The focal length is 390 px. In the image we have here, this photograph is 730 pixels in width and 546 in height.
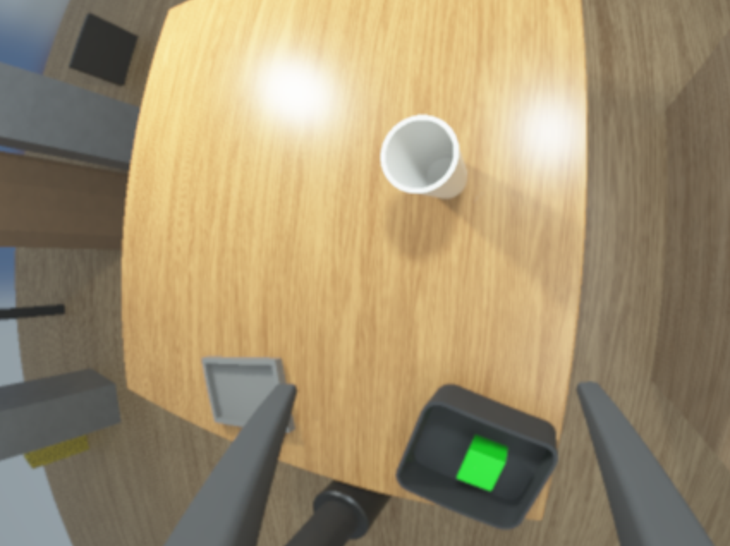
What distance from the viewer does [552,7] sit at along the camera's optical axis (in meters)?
0.365

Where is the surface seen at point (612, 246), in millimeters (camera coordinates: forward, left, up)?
(971, -707, 72)

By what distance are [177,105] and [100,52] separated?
195.6 centimetres

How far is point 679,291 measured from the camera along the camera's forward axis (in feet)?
2.541

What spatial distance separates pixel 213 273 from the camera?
0.587m

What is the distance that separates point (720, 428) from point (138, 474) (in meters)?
2.839

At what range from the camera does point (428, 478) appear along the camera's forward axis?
42.9 cm

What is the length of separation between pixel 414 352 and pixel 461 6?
44.3 centimetres

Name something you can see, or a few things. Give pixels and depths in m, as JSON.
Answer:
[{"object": "cup", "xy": [425, 158], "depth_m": 0.415}, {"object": "bin", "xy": [452, 445], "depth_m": 0.437}, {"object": "tray", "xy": [241, 387], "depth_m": 0.570}, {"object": "cube", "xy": [483, 462], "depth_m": 0.381}]

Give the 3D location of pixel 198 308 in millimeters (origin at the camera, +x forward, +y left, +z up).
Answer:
(606, 274, -59)

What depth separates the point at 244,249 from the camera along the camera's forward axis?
55.8cm

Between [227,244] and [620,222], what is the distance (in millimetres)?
1022

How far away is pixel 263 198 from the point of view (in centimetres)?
54.1

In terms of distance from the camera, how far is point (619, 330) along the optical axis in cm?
96.9

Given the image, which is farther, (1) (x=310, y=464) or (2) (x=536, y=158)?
(1) (x=310, y=464)

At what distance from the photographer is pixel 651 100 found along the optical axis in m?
0.884

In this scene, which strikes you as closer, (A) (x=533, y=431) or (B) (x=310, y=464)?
(A) (x=533, y=431)

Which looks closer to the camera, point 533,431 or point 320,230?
point 533,431
